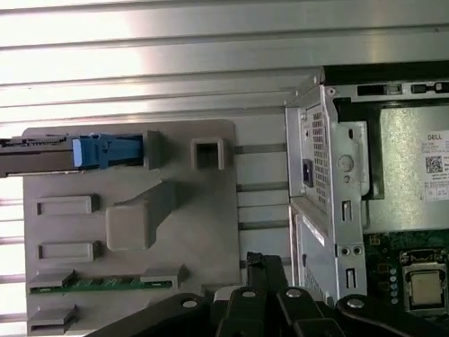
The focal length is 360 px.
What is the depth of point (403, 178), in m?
0.216
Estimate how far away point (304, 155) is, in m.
0.346
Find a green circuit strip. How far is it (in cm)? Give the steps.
Pixel: (114, 283)
Opposite edges: (33, 287), (170, 281)
Size in pixels = sqrt((170 - 33)^2 + (287 - 281)^2) = 137 px
True size: about 13.2 cm
Depth = focal length * true size / size in pixels = 360 * 13.2 / 137 = 34.7 cm
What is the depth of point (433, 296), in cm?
34.8
